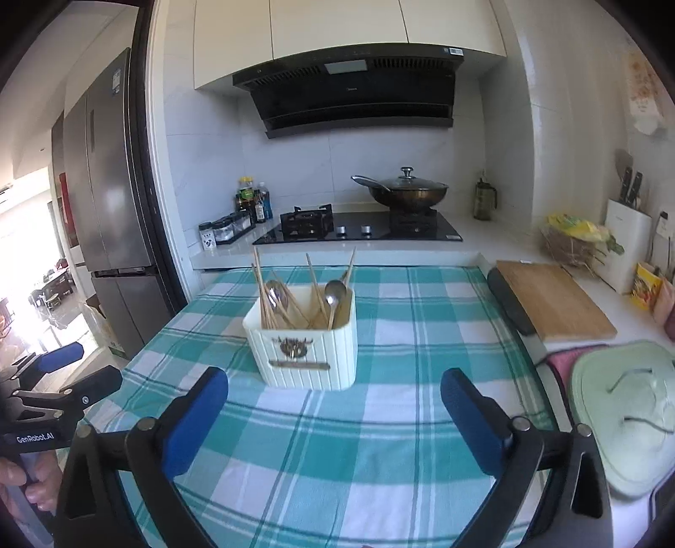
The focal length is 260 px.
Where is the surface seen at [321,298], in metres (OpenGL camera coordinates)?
(-0.019, -0.011, -0.432)

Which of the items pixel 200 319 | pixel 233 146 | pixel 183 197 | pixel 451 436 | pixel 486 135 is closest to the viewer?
pixel 451 436

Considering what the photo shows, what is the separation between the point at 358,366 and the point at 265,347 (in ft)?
0.55

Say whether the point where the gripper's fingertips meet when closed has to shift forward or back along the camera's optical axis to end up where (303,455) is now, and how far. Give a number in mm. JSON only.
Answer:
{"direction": "forward", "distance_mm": 165}

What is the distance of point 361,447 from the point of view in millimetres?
300

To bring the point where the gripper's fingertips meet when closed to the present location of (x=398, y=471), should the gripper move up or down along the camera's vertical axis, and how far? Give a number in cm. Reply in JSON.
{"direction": "down", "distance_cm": 18.9}

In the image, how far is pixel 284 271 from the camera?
80.8 centimetres

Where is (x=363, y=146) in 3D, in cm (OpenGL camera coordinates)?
(14.4, 70.1, -110.7)

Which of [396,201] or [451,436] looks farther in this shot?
[396,201]

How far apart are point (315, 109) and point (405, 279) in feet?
2.81

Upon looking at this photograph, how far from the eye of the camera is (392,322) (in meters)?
0.54

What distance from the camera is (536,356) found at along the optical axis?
1.099ft

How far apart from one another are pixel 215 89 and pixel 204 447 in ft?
4.27

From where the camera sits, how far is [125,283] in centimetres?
100.3

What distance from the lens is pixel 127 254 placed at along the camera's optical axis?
2.977ft

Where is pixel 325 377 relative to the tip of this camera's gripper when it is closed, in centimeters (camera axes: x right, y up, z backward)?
(-1.2, -9.4, -25.1)

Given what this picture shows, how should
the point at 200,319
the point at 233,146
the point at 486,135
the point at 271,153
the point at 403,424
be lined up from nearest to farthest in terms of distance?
the point at 403,424
the point at 200,319
the point at 486,135
the point at 233,146
the point at 271,153

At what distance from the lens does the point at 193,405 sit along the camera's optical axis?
0.280 ft

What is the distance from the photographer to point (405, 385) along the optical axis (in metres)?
0.39

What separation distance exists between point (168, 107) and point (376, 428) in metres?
1.15

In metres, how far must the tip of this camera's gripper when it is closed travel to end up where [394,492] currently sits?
0.24

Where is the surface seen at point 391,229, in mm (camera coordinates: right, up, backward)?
(213, 225, -912)

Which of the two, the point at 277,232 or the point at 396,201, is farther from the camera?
the point at 277,232

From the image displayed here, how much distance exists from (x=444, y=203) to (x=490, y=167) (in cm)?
30.6

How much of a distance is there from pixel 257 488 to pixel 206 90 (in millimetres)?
1363

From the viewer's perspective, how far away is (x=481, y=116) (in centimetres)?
88.9

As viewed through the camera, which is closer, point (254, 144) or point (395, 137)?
point (395, 137)
